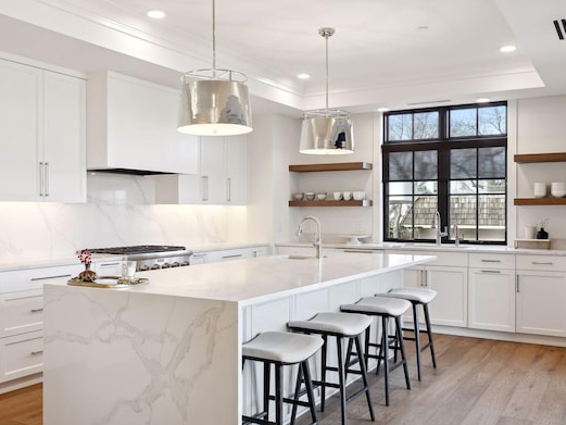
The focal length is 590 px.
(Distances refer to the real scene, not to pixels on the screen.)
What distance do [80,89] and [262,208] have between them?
2.69 m

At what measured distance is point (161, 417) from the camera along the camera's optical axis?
2.58 metres

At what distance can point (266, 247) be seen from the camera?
681 centimetres

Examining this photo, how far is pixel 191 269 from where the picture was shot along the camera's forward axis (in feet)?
11.9

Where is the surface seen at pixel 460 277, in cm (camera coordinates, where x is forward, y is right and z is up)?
(587, 177, -65)

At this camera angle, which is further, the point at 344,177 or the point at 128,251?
the point at 344,177

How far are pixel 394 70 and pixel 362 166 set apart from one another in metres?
1.30

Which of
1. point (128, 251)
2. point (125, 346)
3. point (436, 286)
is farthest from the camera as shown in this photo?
point (436, 286)

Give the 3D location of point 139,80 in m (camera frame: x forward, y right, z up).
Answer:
(5.05, -1.24, 1.13)

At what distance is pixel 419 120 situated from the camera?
6.74 meters

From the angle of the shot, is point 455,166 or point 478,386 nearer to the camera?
point 478,386

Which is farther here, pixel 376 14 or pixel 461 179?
pixel 461 179

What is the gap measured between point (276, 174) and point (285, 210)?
1.53 feet

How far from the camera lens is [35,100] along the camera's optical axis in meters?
4.47

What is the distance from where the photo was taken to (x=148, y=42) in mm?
4460

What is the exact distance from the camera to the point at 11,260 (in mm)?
4577

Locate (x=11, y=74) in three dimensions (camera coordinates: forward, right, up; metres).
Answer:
(4.29, -1.99, 1.01)

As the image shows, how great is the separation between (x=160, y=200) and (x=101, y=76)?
62.7 inches

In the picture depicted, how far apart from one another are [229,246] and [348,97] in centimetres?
207

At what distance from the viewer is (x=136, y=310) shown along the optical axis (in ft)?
8.67

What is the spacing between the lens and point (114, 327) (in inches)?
107

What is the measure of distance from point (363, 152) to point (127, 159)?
3030 millimetres

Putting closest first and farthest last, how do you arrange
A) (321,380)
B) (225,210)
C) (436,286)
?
1. (321,380)
2. (436,286)
3. (225,210)
